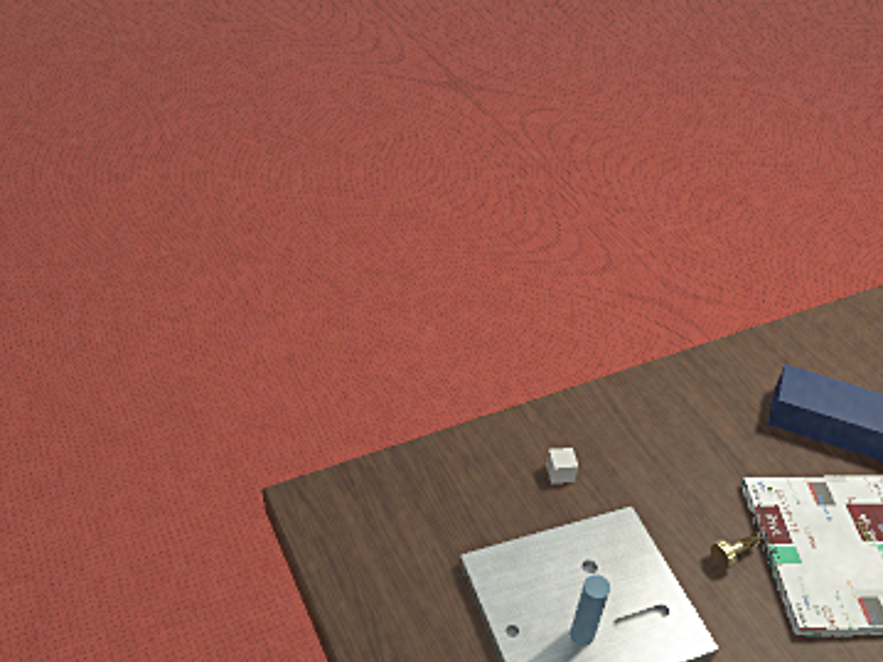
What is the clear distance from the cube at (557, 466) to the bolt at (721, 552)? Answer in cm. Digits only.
10.7

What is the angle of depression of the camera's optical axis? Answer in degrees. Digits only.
41

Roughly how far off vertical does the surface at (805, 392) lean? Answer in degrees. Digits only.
89

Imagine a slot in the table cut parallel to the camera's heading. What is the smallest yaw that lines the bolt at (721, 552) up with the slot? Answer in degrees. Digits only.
62

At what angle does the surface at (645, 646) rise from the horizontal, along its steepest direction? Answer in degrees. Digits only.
0

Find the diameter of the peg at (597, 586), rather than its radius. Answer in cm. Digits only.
1.6

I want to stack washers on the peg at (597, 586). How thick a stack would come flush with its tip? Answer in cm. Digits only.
5.4

